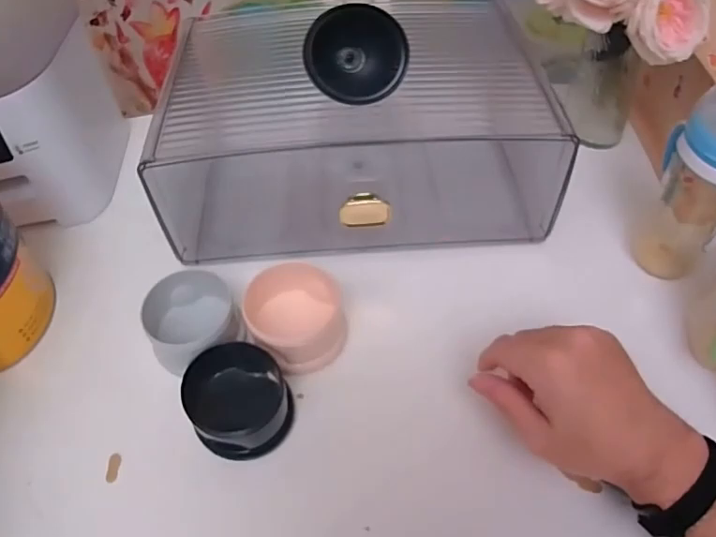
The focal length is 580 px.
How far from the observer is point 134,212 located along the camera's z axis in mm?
540

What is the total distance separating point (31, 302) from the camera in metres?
0.43

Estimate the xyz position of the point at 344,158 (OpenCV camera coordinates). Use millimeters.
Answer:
(-12, -108, 559)

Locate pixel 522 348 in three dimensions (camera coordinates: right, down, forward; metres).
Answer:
(0.101, 0.047, 0.339)

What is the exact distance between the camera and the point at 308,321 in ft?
1.38

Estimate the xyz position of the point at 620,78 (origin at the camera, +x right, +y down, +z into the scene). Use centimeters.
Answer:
(26.6, -19.8, 52.0)

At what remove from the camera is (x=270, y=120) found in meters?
0.57

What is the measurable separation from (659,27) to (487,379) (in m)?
0.32

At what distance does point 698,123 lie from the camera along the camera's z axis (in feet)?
1.22

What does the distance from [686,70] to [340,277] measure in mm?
414

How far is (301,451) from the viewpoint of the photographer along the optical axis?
1.280 feet

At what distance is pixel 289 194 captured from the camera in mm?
537

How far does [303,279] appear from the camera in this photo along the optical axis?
1.411 feet

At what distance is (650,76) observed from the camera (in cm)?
57.2
